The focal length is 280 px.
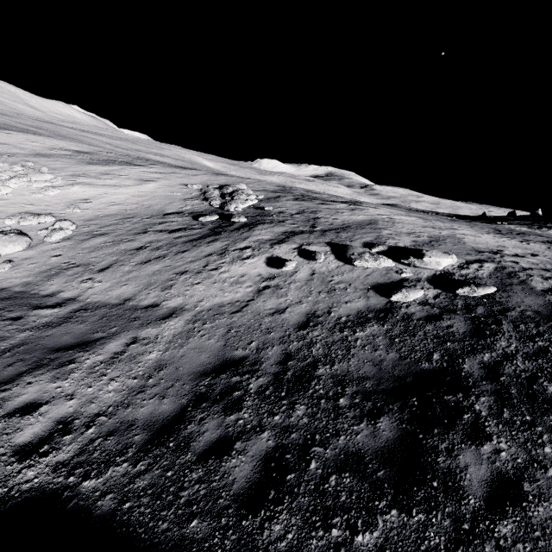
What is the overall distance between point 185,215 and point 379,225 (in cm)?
1108

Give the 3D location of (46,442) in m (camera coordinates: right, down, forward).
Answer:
(-4.27, 3.10, 5.13)

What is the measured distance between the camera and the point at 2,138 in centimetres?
2728

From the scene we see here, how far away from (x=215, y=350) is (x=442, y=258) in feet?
27.2

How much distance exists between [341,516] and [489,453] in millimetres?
2538

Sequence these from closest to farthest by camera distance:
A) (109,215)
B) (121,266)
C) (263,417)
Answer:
1. (263,417)
2. (121,266)
3. (109,215)

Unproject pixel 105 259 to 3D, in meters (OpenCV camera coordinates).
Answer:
(-7.48, -0.74, 12.12)

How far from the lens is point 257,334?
7520 millimetres

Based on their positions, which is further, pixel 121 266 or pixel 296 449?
pixel 121 266

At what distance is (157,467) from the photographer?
464cm

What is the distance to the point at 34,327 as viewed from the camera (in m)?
8.27

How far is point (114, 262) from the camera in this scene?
468 inches

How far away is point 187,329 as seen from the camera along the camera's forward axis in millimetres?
8023

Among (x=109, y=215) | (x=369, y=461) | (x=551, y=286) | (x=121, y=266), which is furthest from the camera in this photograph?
(x=109, y=215)

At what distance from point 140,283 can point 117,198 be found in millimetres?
11546

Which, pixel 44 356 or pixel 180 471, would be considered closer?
pixel 180 471

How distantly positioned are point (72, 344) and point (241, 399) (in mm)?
5133

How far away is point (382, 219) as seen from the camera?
16.0 metres

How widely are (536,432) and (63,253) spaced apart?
654 inches

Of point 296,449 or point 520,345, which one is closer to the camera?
point 296,449

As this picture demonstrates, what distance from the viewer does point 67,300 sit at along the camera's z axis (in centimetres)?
980

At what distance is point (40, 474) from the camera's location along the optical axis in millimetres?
4680

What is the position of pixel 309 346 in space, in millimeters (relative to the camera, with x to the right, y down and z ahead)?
(831, 1760, 6910)
